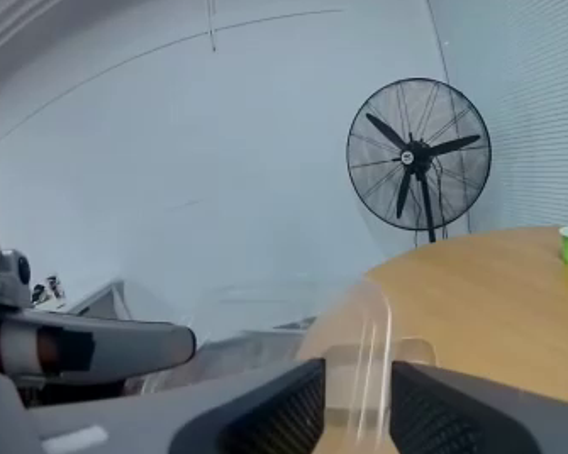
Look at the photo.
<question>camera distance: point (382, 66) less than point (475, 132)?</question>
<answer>No</answer>
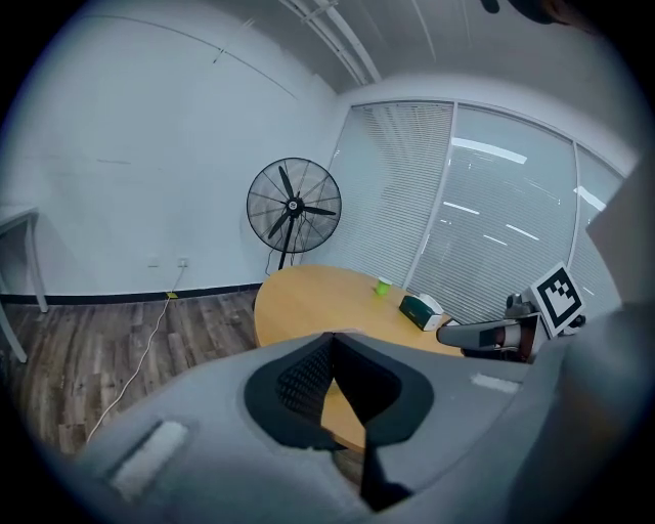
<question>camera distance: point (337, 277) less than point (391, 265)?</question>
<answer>Yes</answer>
